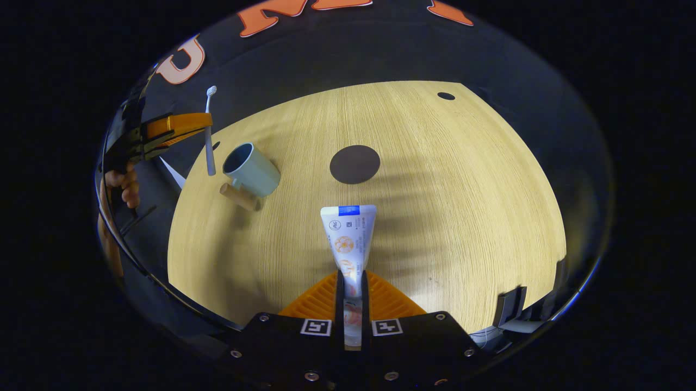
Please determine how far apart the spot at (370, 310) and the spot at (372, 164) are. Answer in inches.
approximately 11.2 inches
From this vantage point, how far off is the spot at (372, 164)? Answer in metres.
approximately 0.323 metres
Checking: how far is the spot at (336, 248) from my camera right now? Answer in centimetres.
approximately 13.0 centimetres
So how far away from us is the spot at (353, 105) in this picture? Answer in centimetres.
approximately 43.8 centimetres
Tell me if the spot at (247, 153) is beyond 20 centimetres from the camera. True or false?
true
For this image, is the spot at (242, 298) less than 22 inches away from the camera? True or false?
true
